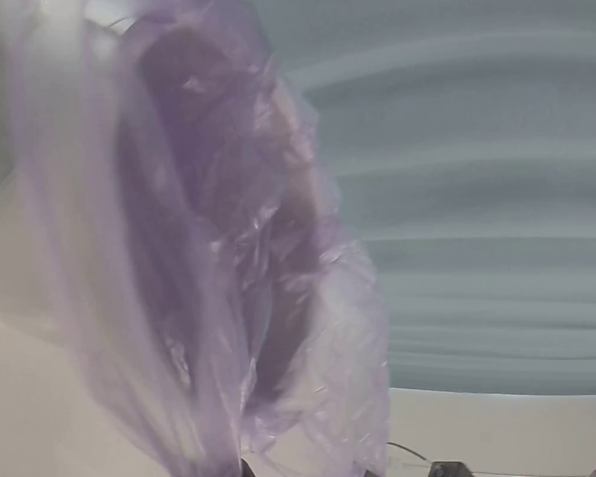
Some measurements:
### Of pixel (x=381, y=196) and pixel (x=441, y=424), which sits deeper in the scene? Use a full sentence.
Of the two, pixel (x=381, y=196) and pixel (x=441, y=424), the farther is pixel (x=441, y=424).

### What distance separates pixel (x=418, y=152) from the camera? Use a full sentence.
From the viewpoint of this photo, pixel (x=418, y=152) is 17.2 inches away.

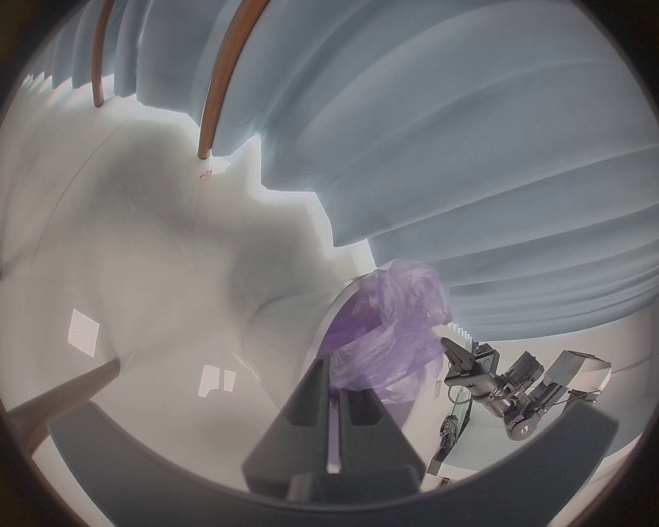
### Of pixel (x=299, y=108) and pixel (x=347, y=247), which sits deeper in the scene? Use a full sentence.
Of the two, pixel (x=299, y=108) and pixel (x=347, y=247), the farther is pixel (x=347, y=247).

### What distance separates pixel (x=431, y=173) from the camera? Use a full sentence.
From the viewpoint of this photo, pixel (x=431, y=173) is 9.2 inches away.

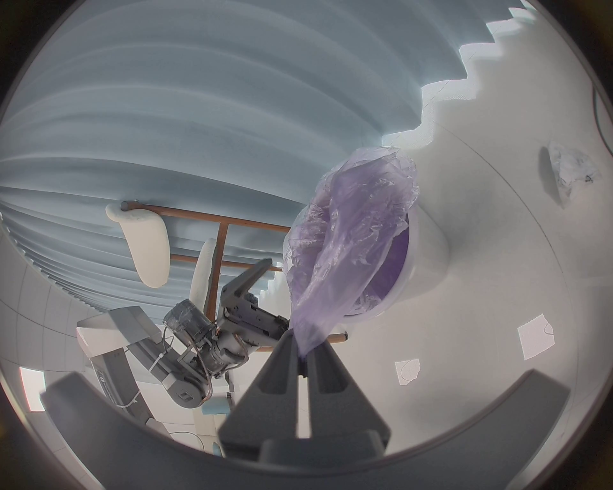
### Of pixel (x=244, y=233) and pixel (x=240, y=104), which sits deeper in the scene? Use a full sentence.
Of the two, pixel (x=244, y=233) and pixel (x=240, y=104), the farther is pixel (x=244, y=233).

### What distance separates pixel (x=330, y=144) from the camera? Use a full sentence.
From the viewpoint of this photo, pixel (x=330, y=144) is 13.5 inches away.

